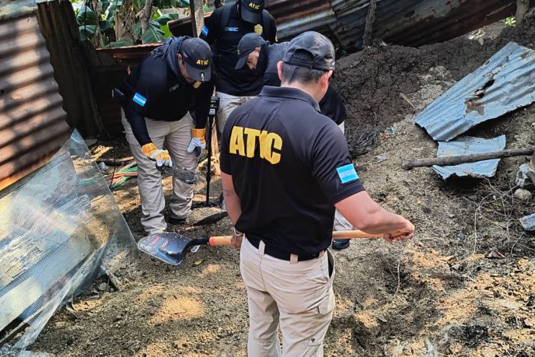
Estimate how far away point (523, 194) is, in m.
4.293
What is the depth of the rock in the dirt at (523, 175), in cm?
440.2
